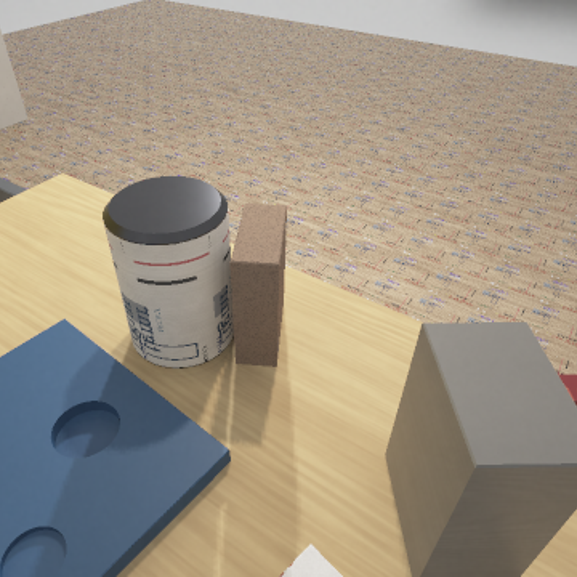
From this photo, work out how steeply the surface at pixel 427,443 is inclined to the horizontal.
90°

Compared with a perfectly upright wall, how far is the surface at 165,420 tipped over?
90°

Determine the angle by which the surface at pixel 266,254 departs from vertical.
90°

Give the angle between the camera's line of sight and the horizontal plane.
40°

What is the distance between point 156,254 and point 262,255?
6.0 cm

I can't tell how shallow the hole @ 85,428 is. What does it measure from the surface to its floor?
0.9 cm

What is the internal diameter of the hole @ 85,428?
3.9 cm

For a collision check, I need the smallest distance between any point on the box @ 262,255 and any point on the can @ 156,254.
0.5 cm

